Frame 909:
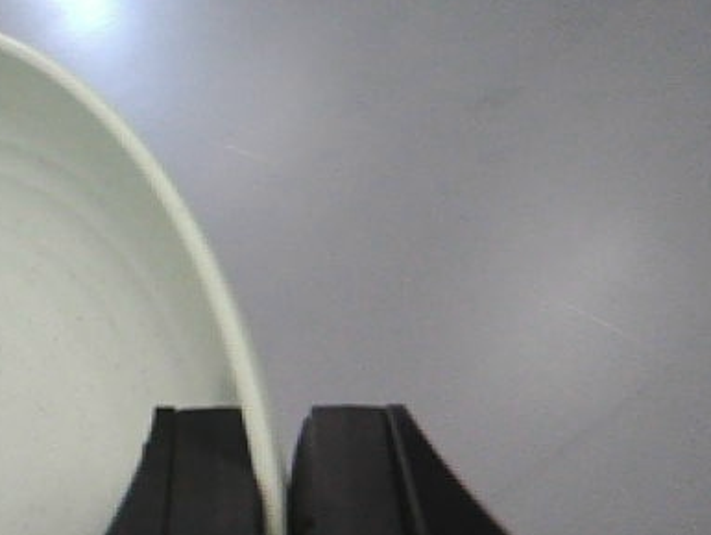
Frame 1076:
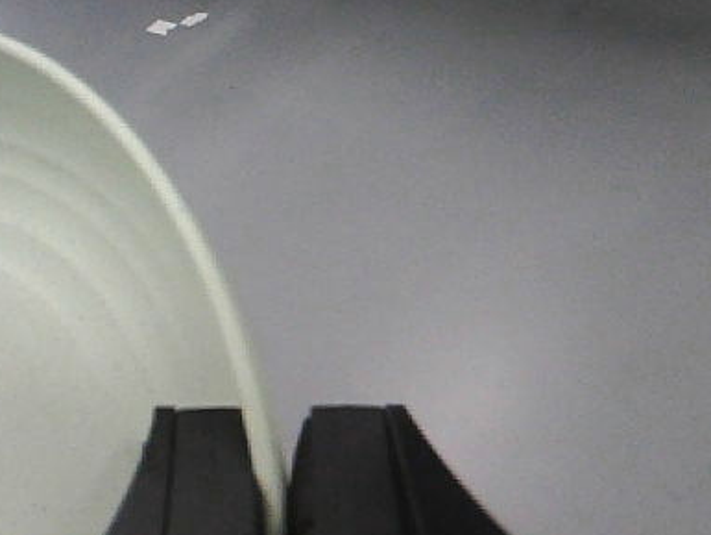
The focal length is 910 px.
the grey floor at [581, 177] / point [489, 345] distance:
0.37 meters
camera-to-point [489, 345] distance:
1.30 meters
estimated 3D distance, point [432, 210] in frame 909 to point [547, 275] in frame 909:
0.24 meters
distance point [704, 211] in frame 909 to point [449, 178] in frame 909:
0.41 meters
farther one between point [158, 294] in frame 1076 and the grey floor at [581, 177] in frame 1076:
The grey floor at [581, 177] in frame 1076
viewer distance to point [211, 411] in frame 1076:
0.12 meters
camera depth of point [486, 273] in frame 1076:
1.40 meters
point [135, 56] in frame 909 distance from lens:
2.16 meters
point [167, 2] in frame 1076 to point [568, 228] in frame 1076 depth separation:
0.80 meters
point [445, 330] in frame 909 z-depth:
1.38 meters
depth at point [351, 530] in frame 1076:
0.09 meters
